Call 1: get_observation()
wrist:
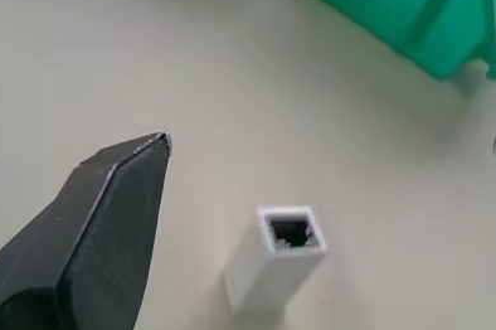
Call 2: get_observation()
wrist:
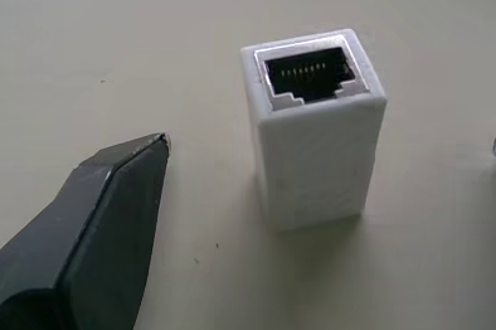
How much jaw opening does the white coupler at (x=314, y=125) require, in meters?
0.021 meters wide.
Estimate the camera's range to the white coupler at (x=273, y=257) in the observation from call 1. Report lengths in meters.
Close to 0.144 meters.
